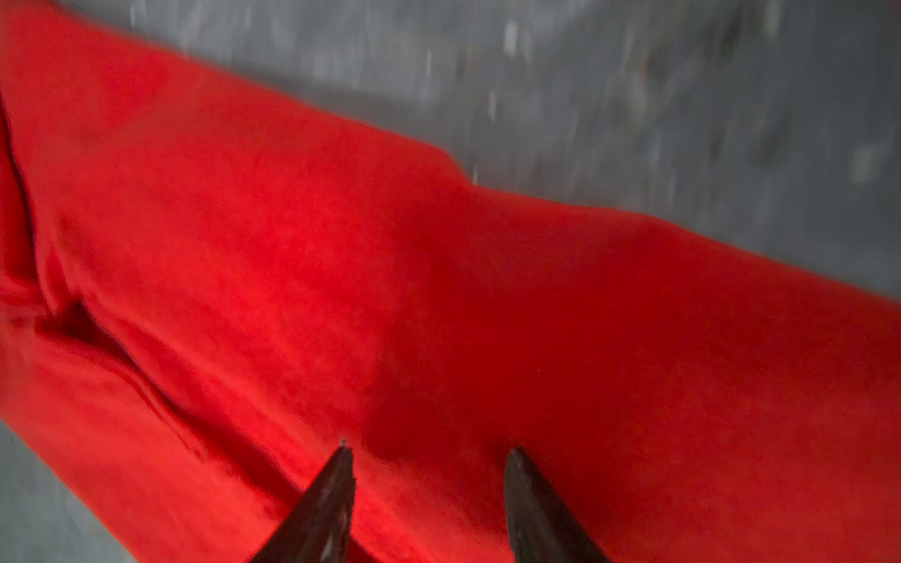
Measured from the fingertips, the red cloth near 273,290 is 7.6cm away.
